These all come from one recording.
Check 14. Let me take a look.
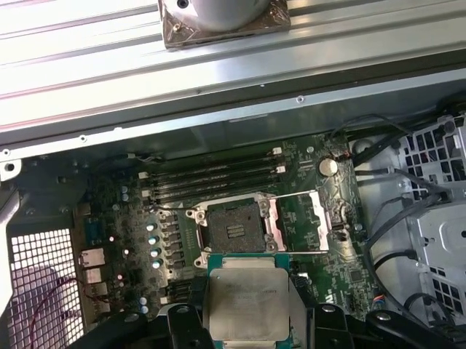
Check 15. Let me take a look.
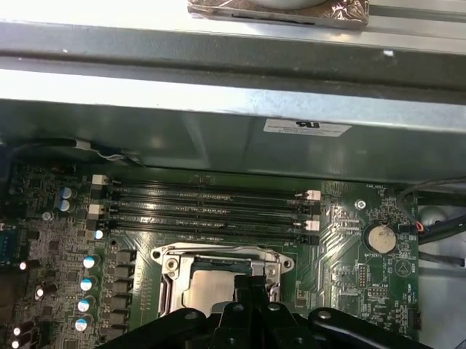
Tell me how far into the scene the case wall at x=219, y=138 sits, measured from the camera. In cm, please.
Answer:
13.2 cm
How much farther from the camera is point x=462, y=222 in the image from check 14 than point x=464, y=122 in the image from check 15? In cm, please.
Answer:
17.0 cm
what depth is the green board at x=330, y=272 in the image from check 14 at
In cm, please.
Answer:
31.6 cm
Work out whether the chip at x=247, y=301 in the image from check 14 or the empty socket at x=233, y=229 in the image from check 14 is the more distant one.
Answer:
the empty socket
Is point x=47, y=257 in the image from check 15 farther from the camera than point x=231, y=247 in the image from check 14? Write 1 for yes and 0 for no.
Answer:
0
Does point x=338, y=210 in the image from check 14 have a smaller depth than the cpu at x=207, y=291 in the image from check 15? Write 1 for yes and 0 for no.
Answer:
0
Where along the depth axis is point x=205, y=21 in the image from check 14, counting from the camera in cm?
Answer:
33.6 cm
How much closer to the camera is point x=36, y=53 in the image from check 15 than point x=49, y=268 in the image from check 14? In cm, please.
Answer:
18.3 cm
